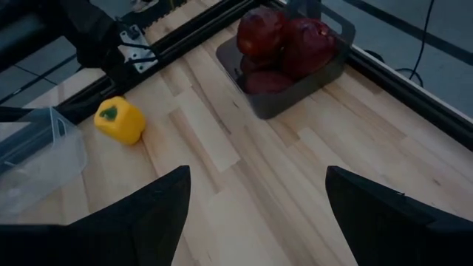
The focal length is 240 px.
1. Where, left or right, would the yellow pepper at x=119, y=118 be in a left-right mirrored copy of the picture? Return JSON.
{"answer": "right"}
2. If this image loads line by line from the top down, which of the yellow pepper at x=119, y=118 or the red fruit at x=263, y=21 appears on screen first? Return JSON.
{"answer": "the red fruit"}
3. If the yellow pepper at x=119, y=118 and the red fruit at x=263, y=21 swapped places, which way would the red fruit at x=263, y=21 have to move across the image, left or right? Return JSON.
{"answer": "left"}
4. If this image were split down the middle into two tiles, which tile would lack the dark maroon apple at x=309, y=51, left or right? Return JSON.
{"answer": "left"}
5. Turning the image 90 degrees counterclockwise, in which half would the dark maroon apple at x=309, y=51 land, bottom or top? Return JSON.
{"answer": "top"}
